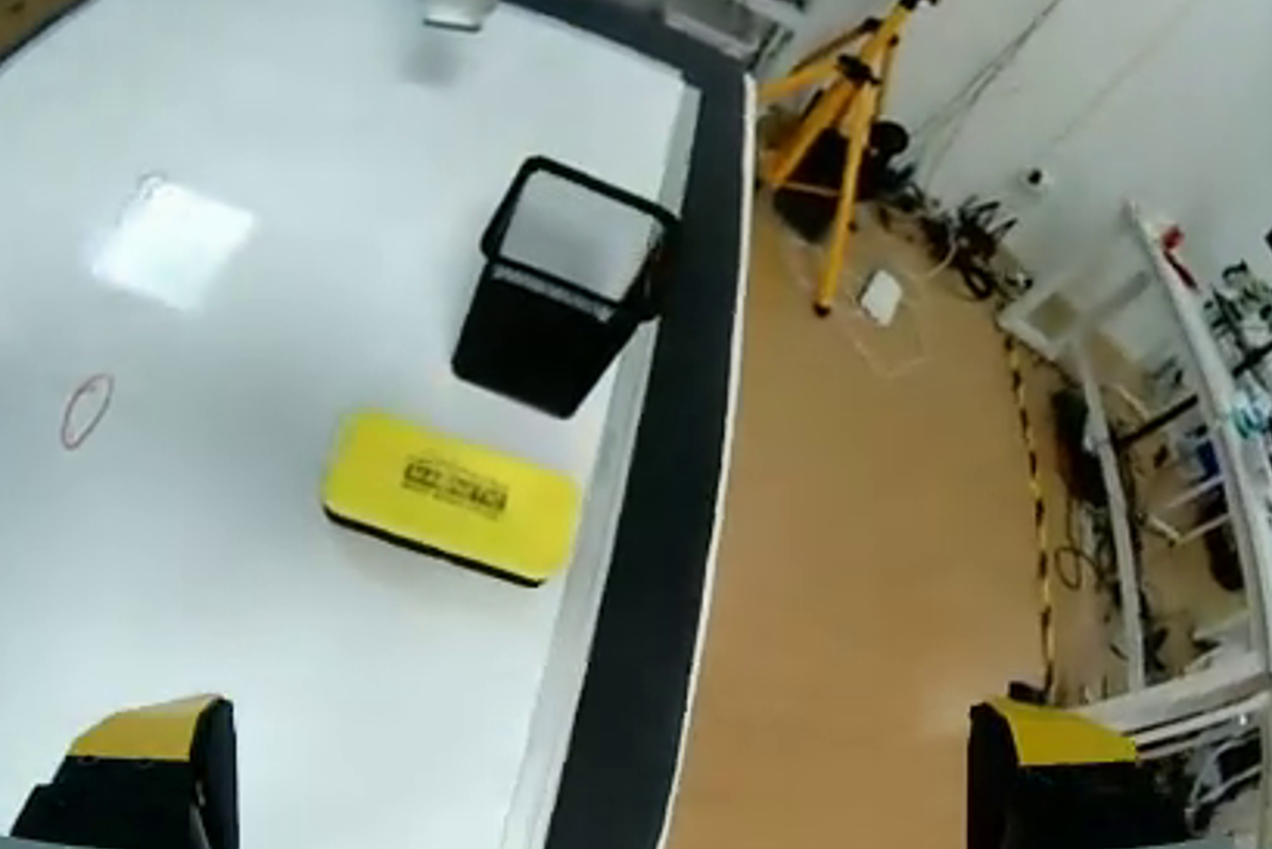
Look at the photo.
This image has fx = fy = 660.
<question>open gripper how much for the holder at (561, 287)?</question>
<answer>7.2 cm</answer>
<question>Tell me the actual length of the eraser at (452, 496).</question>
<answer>11.4 cm</answer>
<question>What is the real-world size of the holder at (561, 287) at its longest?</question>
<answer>11.8 cm</answer>
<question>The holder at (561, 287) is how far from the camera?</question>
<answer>26.1 cm</answer>
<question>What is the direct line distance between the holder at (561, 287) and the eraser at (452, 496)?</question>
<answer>10.0 cm</answer>
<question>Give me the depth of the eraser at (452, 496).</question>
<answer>27.6 cm</answer>
